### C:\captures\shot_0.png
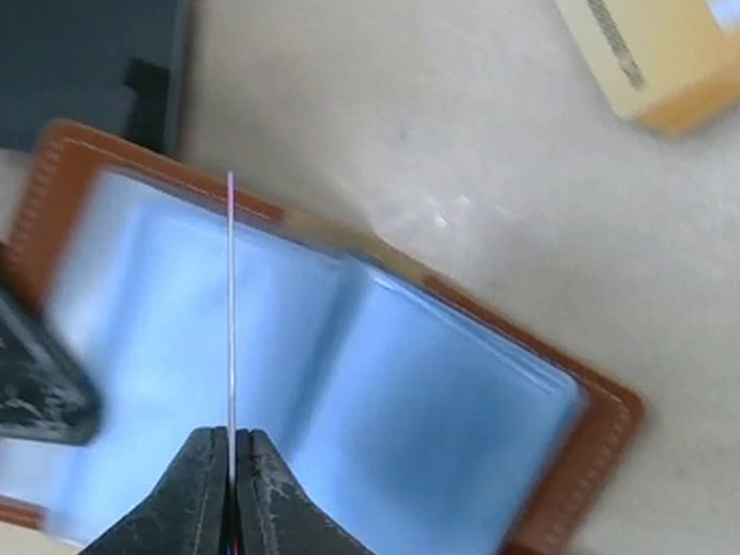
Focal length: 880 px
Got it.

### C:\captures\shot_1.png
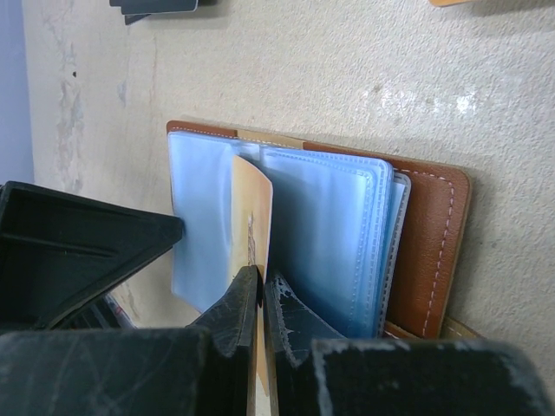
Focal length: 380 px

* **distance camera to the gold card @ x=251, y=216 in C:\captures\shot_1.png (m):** 0.149
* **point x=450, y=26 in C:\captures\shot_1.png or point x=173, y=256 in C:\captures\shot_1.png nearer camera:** point x=450, y=26 in C:\captures\shot_1.png
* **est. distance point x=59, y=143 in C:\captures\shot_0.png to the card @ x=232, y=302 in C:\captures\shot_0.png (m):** 0.053
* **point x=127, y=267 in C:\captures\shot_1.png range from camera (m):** 0.180
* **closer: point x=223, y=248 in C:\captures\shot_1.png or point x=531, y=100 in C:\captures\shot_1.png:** point x=531, y=100 in C:\captures\shot_1.png
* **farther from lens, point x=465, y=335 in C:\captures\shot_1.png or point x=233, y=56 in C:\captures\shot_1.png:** point x=233, y=56 in C:\captures\shot_1.png
